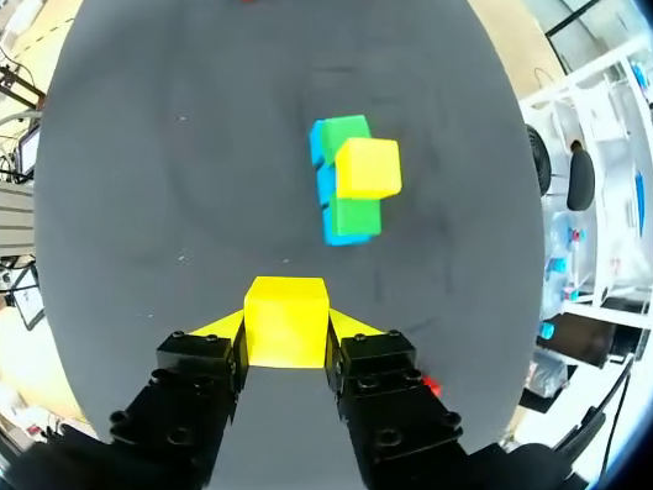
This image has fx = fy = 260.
I'd like the distance from the camera to the yellow cube at pixel (285,323).
9.5cm

how far the spot at (351,68) from the yellow cube at pixel (285,323)
24.6cm

Can you tell if the spot at (131,242) is closer to the camera than the spot at (454,101)?
yes

Quick one: depth of the spot at (499,169)?
26.2cm

I'd like the distance from the camera to the spot at (366,249).
23.2cm

Answer this for the image: the spot at (351,68) closer to the camera than the spot at (482,263)?
yes

